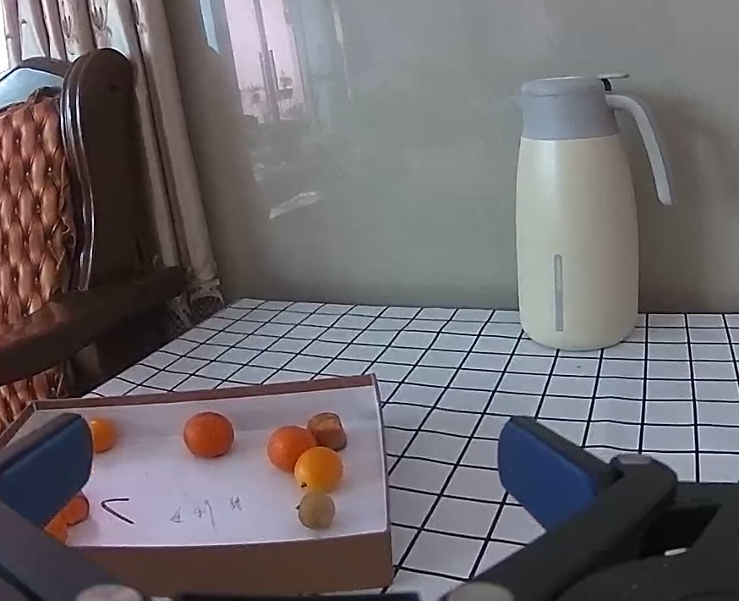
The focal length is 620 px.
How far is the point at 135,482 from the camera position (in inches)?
19.09

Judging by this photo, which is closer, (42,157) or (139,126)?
(42,157)

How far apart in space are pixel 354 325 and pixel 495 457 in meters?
0.327

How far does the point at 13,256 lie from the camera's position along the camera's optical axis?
83.5 cm

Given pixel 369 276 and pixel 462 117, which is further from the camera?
pixel 369 276

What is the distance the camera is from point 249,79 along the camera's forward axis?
32.93 inches

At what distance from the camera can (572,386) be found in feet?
1.857

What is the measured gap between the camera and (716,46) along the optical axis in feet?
1.916

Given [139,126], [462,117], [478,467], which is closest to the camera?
[478,467]

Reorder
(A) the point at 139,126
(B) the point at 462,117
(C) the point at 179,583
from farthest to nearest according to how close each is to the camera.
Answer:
(A) the point at 139,126
(B) the point at 462,117
(C) the point at 179,583

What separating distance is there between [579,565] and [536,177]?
0.574 m

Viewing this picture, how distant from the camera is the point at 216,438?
0.510m

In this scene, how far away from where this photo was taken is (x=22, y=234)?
2.703 ft

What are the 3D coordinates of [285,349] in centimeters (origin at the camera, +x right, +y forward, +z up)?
(-9.8, 73.4, -5.7)

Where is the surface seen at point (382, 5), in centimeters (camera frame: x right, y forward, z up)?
(2.3, 72.6, 36.5)

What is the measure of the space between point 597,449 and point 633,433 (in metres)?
0.039

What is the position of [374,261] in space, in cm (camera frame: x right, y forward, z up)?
(0.6, 85.3, 5.2)

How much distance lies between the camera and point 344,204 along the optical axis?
84.3cm

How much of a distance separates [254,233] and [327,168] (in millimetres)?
162

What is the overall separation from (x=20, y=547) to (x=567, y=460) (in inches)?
3.36

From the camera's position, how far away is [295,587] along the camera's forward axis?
0.358m

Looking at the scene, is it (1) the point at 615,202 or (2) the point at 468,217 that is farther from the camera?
(2) the point at 468,217

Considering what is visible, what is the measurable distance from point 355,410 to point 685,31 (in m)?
0.538
